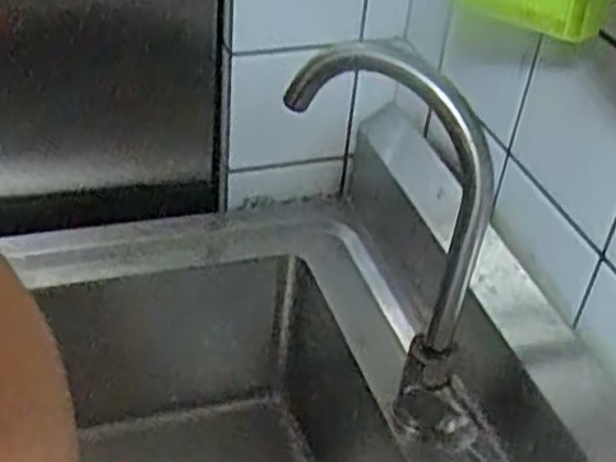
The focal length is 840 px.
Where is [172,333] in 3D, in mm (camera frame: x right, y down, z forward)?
(-169, 128, 1047)

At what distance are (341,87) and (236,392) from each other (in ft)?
1.332

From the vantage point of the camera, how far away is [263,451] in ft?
3.457

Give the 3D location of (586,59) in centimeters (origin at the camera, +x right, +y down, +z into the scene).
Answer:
(21.5, -13.3, 67.0)

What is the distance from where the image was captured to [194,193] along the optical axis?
964 millimetres

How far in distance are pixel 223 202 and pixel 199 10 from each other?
221 millimetres

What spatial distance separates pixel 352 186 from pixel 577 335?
35.7 cm

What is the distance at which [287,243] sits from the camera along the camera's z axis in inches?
37.36

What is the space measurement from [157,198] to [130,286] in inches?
5.60

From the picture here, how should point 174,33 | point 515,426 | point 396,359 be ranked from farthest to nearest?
1. point 174,33
2. point 396,359
3. point 515,426

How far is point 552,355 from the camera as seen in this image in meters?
0.726

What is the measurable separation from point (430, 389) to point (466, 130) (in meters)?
0.239

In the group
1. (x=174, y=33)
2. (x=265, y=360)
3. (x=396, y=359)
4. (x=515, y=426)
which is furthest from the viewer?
(x=265, y=360)

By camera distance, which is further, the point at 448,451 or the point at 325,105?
the point at 325,105

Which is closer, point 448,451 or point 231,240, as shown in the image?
point 448,451

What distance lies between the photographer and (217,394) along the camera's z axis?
106.9 cm

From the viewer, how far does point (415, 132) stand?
866mm

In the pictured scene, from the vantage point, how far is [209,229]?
947 millimetres

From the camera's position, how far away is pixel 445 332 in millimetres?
684

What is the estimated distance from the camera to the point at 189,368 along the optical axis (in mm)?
1063

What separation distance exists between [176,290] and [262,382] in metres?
0.154

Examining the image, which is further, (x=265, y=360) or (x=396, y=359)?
(x=265, y=360)

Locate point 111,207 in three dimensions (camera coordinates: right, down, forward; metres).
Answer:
(-0.222, -0.027, 0.945)
